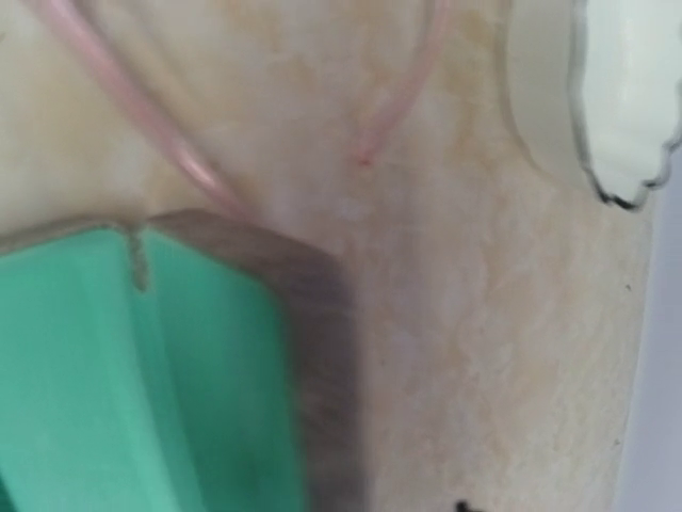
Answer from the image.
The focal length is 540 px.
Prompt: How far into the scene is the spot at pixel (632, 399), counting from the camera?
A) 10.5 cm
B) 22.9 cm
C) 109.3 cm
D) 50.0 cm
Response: D) 50.0 cm

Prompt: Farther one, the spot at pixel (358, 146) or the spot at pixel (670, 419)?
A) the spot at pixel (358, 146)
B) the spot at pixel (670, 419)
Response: B) the spot at pixel (670, 419)

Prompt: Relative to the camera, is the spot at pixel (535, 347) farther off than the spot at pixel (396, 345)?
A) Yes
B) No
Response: A) Yes

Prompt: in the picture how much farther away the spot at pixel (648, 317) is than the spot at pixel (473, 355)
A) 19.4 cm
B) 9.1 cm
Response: A) 19.4 cm

